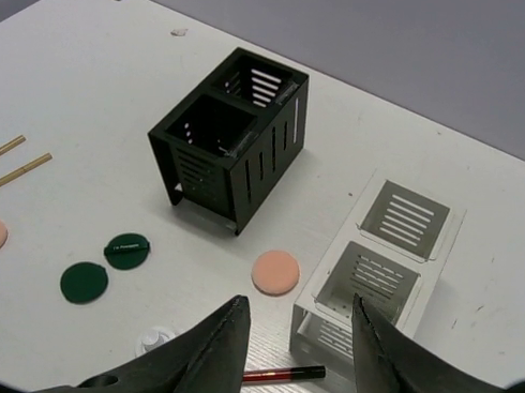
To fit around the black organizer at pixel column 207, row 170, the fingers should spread 163 millimeters.
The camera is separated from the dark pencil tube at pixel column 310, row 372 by 461 millimeters.
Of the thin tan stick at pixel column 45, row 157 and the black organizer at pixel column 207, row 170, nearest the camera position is the black organizer.
